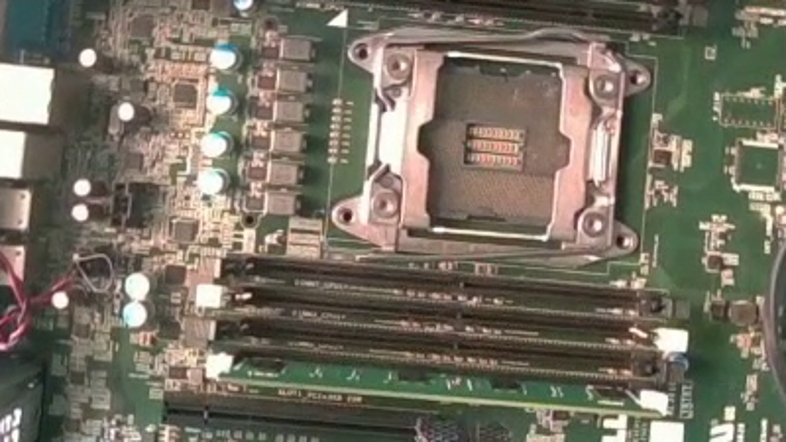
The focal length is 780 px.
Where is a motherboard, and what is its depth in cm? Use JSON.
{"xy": [429, 148], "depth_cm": 26.2}
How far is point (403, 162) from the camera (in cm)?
25.7
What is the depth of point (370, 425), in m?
0.256
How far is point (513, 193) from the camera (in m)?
0.262
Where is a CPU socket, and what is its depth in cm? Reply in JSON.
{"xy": [496, 128], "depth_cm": 26.3}
